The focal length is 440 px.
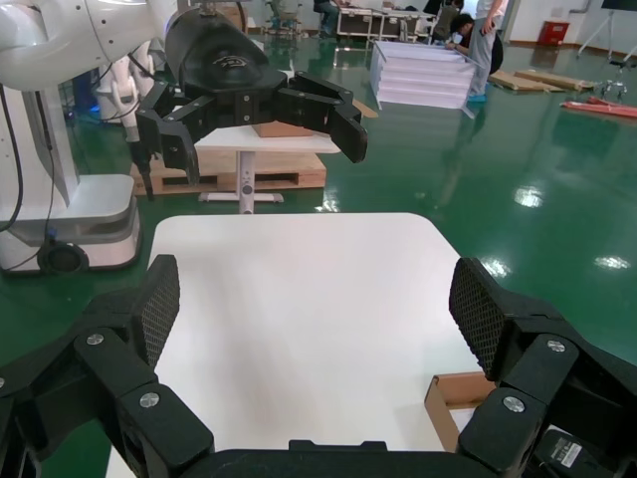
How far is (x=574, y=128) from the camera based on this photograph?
12.366ft

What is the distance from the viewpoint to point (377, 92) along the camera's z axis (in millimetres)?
4360

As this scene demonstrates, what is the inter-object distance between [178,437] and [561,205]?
2942 millimetres

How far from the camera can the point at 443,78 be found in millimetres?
4272

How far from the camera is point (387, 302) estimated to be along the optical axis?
706 millimetres

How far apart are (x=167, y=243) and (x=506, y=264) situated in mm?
1742

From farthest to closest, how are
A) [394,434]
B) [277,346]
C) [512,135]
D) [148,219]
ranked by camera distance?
1. [512,135]
2. [148,219]
3. [277,346]
4. [394,434]

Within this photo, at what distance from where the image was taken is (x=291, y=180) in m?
2.824

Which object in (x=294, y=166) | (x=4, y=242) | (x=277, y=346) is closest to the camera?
(x=277, y=346)

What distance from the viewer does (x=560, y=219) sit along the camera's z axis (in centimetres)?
247.4

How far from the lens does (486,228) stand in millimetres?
2376

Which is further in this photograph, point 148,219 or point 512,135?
point 512,135

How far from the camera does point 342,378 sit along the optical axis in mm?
576

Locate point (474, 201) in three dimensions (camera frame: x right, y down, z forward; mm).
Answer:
(918, -221, 2634)

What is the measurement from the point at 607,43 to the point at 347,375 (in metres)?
7.905

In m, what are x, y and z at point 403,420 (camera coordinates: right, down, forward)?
(0.102, 0.219, 0.527)

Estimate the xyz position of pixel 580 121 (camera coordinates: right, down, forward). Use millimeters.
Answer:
(2295, -1027, 3943)

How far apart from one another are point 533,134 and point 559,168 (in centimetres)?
67.5

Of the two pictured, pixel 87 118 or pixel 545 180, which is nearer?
pixel 545 180

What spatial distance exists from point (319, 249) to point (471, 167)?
249.8cm

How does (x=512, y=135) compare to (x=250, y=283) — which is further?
(x=512, y=135)

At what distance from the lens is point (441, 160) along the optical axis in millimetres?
3149

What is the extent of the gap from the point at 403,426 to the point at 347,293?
24.9cm
